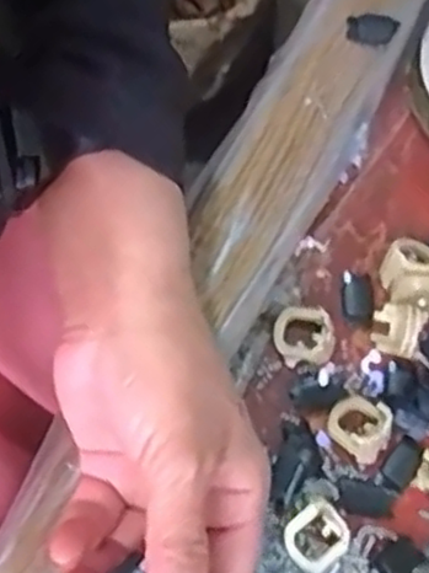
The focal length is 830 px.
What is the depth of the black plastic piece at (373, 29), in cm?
38.1
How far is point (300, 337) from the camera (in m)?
0.345
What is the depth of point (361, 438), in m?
0.331
